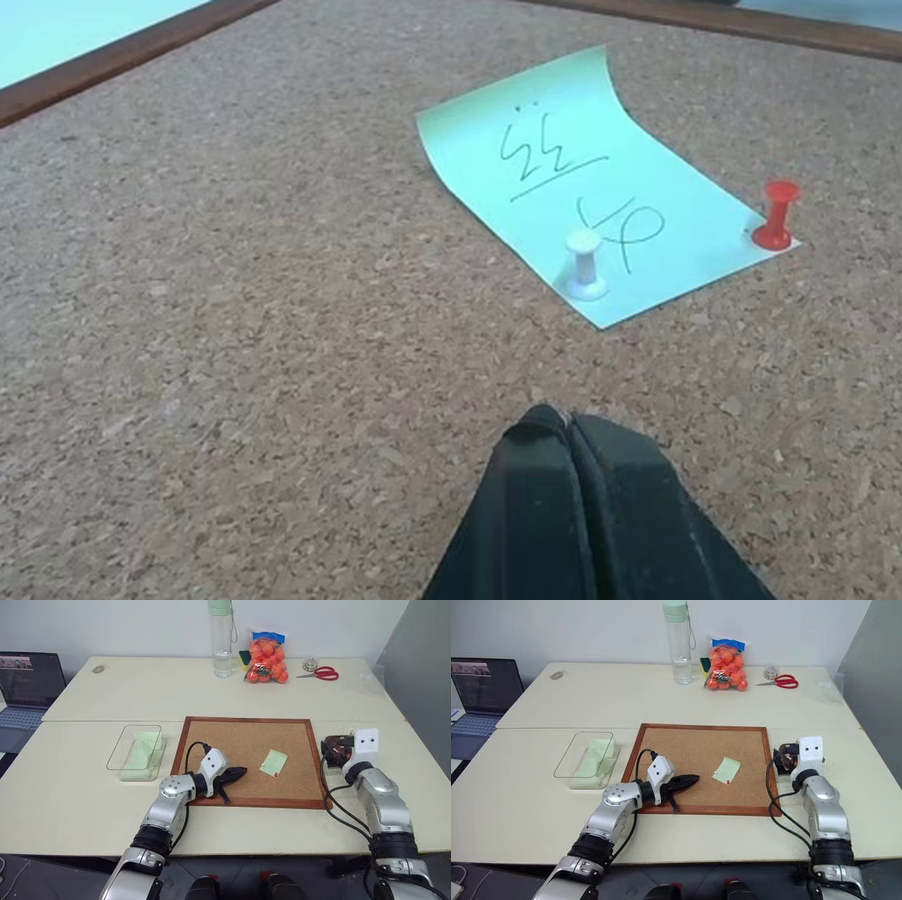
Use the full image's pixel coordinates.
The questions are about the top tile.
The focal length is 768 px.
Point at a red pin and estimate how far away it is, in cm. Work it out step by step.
Position in the image: (776, 213)
Edge pixels: (770, 251), (781, 180)
Span in the image = sqrt((781 - 770)^2 + (251 - 180)^2) = 72 px
Actual span: about 1.4 cm
Depth = focal length * actual span / span in the image = 768 * 1.4 / 72 = 14.9 cm
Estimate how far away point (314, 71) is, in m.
0.22
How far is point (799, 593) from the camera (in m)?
0.10
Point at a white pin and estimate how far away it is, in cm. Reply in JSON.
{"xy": [585, 264], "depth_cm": 14.3}
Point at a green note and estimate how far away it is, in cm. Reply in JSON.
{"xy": [593, 184], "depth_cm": 17.2}
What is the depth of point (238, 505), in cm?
11.0
